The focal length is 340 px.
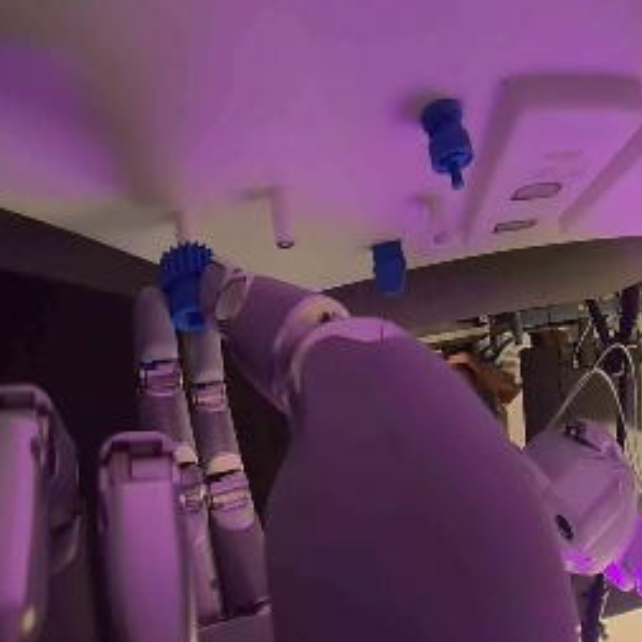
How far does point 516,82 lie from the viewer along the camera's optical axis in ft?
0.31

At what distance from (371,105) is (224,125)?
0.04 metres

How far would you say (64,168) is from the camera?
3.44 inches

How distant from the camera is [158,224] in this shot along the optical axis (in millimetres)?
137

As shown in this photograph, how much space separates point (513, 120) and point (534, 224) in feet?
0.34

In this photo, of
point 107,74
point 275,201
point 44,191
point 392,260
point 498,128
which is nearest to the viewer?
point 107,74

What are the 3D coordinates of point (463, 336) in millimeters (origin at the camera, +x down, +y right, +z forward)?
(38, 662, 1539)

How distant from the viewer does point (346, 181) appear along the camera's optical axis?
14.3cm

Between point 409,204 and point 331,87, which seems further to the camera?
point 409,204

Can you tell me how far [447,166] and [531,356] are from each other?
4.752ft

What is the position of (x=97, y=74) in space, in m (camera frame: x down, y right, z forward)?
(-0.051, -0.051, 0.066)

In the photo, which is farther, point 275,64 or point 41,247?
point 41,247

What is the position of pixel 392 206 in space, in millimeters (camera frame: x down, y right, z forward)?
(-46, 36, 170)

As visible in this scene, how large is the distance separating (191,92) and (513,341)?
1.36 m

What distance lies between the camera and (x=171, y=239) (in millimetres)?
152

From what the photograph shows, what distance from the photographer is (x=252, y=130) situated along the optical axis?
0.339ft

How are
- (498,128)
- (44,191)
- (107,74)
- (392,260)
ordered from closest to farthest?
(107,74)
(44,191)
(498,128)
(392,260)

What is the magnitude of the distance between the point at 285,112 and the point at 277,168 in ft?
0.09

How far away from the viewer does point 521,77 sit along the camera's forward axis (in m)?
0.09

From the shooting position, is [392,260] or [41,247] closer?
[41,247]

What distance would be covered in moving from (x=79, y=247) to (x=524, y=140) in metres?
0.19

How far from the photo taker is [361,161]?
0.429ft

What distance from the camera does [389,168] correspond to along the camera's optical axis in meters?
0.14
